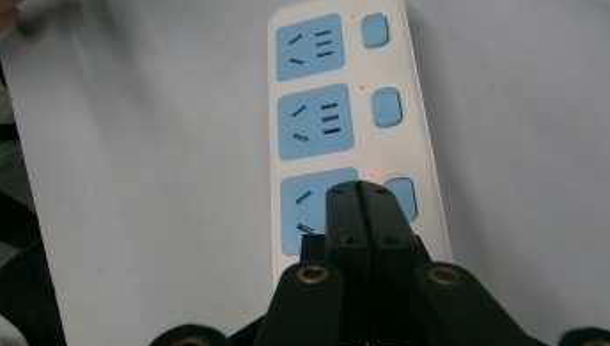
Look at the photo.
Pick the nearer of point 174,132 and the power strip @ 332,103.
power strip @ 332,103
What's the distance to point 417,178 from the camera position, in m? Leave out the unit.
0.152
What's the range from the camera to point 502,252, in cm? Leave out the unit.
15.9
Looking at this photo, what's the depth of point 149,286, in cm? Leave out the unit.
20.5
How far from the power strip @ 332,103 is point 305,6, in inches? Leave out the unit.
2.5
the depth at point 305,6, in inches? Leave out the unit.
7.9
